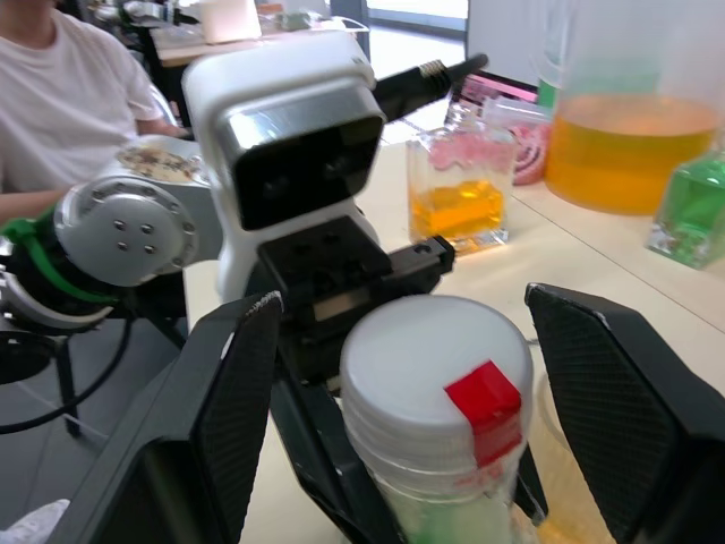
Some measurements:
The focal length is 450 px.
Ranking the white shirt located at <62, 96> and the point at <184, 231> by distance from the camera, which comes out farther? The white shirt located at <62, 96> lies farther out.
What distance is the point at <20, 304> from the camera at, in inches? Looks like 8.8 in.
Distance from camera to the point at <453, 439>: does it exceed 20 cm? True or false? false
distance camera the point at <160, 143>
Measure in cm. It's 22.4 cm away.
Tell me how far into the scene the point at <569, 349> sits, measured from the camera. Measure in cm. The depth is 8.7 cm.
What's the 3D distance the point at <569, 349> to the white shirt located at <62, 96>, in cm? The distance is about 107.9 cm.
